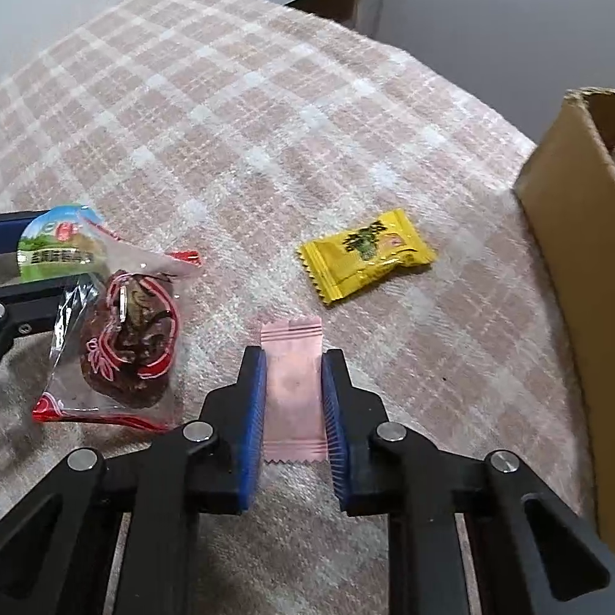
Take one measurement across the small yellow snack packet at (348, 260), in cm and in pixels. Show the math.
True span ~ 4.7 cm
Edge pixels: (310, 276), (417, 232)
Span in the image = sqrt((417 - 310)**2 + (276 - 232)**2) = 116 px
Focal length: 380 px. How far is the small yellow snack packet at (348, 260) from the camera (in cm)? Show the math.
Distance = focal length * true span / span in the image = 380 * 4.7 / 116 = 15.4 cm
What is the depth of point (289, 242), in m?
0.153
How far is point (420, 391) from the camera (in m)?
0.125
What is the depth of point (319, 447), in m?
0.118
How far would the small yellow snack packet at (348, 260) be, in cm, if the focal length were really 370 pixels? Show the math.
Distance = focal length * true span / span in the image = 370 * 4.7 / 116 = 15.0 cm
